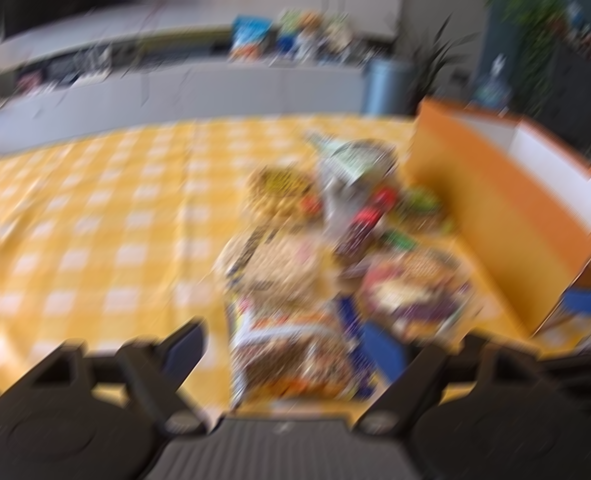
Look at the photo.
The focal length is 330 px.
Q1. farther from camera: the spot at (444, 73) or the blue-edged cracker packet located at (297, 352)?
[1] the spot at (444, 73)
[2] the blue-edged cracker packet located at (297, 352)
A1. [1] the spot at (444, 73)

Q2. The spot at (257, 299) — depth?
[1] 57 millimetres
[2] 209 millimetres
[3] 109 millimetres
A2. [2] 209 millimetres

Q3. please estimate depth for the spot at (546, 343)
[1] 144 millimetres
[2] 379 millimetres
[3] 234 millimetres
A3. [3] 234 millimetres

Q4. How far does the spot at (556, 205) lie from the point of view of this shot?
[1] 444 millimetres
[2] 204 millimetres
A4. [2] 204 millimetres

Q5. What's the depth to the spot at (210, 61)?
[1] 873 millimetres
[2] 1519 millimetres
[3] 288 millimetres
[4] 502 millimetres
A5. [2] 1519 millimetres

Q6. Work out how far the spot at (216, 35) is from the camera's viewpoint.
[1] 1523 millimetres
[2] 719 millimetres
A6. [1] 1523 millimetres

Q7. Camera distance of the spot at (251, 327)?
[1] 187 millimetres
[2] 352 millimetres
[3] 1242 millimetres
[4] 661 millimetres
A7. [1] 187 millimetres

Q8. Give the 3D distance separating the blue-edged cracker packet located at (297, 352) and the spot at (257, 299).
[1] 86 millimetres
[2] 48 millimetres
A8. [2] 48 millimetres

